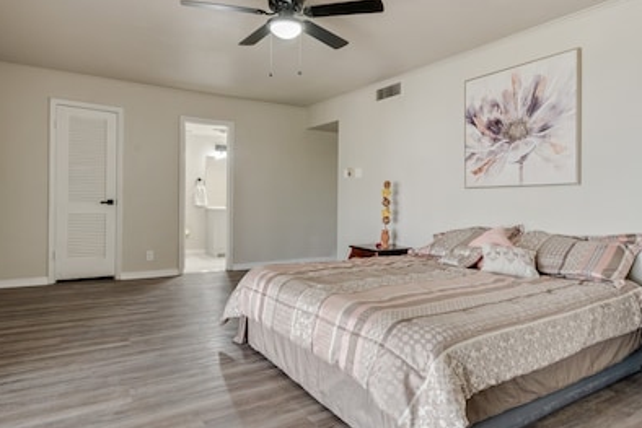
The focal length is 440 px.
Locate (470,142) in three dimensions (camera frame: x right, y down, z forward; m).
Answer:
(1.45, -0.71, 4.16)

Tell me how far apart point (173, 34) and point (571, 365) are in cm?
393

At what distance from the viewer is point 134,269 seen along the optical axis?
19.2 ft

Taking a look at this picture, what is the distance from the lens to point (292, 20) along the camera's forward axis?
2.80m

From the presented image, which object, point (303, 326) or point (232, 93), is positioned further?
point (232, 93)

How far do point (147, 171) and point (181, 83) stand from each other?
4.13ft

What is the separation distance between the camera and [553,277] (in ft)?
10.2

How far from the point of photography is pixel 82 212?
18.1 feet

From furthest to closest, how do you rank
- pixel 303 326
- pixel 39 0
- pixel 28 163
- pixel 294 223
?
pixel 294 223, pixel 28 163, pixel 39 0, pixel 303 326

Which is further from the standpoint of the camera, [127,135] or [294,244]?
[294,244]

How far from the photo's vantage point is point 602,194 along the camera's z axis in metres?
3.21

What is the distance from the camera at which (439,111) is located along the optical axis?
4.53 metres

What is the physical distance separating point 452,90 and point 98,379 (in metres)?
3.88

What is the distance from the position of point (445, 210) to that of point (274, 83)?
8.89 ft

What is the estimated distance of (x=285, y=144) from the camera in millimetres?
6852

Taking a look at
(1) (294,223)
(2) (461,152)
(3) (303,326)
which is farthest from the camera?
(1) (294,223)

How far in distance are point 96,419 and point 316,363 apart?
1.14m

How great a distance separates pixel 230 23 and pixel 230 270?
3.73 m

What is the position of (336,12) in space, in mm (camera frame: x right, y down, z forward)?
(102, -1310, 2739)

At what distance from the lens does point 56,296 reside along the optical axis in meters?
4.72

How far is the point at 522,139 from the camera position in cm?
371

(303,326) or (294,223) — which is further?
(294,223)

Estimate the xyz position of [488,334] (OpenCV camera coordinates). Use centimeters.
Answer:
(76, 54, 200)
